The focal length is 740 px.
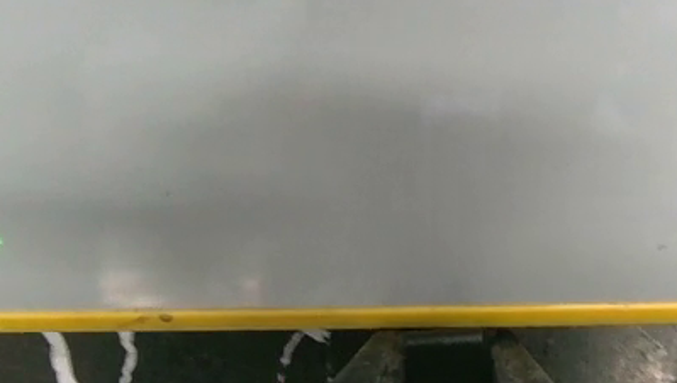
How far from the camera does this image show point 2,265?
6.78 inches

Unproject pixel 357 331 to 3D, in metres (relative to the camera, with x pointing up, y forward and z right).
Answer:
(-0.031, 0.162, 0.004)

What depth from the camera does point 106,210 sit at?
0.558ft

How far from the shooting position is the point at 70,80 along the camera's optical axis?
171mm

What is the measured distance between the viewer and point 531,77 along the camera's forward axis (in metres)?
0.15

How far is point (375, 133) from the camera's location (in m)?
0.16

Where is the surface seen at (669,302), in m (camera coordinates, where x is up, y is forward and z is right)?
(-0.024, 0.149, 0.071)

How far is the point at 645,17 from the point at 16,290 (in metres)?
0.15

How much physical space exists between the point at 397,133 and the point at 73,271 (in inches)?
3.03

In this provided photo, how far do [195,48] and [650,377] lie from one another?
0.401 ft

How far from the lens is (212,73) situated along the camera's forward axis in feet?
0.55

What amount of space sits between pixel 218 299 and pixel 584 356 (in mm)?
81

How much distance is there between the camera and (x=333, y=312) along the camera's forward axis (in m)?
0.16

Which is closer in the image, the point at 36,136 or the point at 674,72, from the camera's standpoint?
the point at 674,72

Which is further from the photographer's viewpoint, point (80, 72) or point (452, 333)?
point (80, 72)

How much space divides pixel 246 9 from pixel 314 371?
8.0 cm

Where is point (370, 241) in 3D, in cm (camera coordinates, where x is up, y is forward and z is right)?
(-1.1, 16.0, 0.7)

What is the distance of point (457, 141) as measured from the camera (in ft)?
0.51

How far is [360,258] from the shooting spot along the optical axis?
160 millimetres
